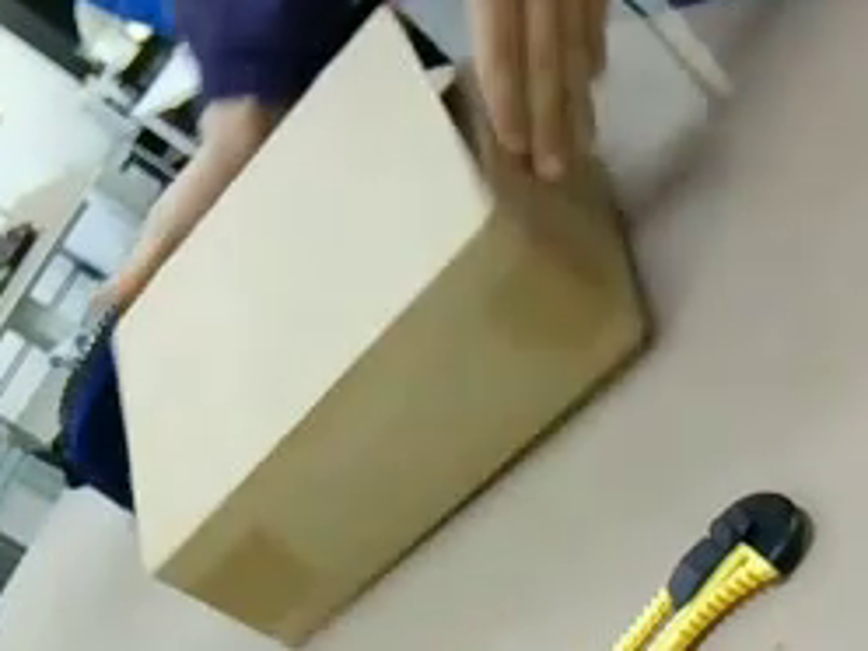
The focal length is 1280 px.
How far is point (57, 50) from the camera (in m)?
5.84
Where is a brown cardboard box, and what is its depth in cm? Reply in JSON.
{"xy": [393, 306], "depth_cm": 50.3}
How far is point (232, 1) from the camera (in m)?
0.72
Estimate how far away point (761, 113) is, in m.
0.54
